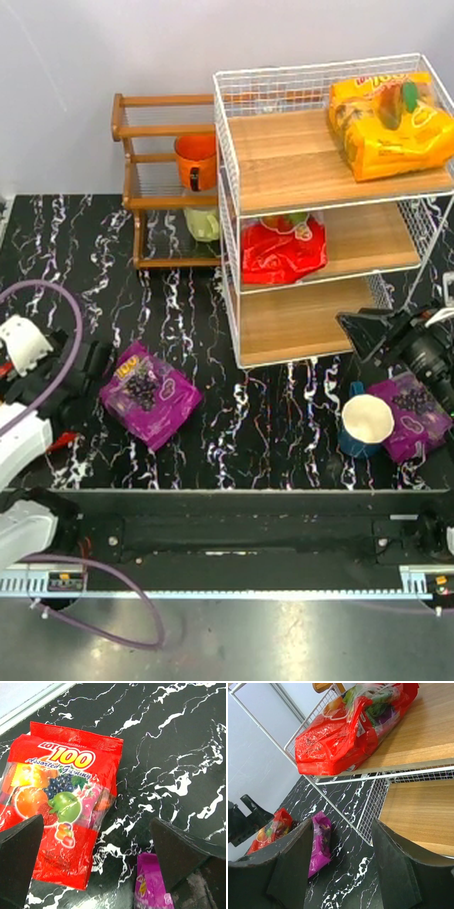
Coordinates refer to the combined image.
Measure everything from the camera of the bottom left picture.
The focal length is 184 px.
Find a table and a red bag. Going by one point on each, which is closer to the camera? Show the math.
Table: pixel (193, 740), depth ≈ 28.8 cm
Red bag: pixel (54, 805), depth ≈ 20.4 cm
Comparison: 20.4 < 28.8
Answer: red bag
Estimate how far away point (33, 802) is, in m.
0.20
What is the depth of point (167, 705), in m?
0.30
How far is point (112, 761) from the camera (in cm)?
21.3
